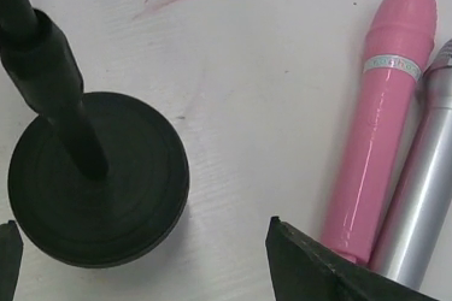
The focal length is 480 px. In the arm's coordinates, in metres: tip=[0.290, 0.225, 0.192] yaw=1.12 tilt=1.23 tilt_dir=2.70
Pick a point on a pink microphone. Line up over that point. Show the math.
Pink microphone: pixel (401, 36)
Where the gripper would land: (163, 294)
Error right in the picture ≈ 0.168 m
Error up in the picture ≈ 0.165 m
Picture right, in the arm's axes = (cos(yaw), sin(yaw)) = (cos(1.12), sin(1.12)) = (0.436, 0.900)
Picture up, in the arm's axes = (-sin(yaw), cos(yaw)) = (-0.900, 0.436)
Move = error right · picture right + error up · picture up = 0.168 · (0.436, 0.900) + 0.165 · (-0.900, 0.436) = (-0.075, 0.223) m
Goal = tip + move = (0.290, 0.225) + (-0.075, 0.223) = (0.215, 0.448) m
Distance to move = √((-0.075)² + 0.223²) = 0.235 m
Lined up to begin with (within 0.02 m)? 0.235 ≥ 0.02, so no
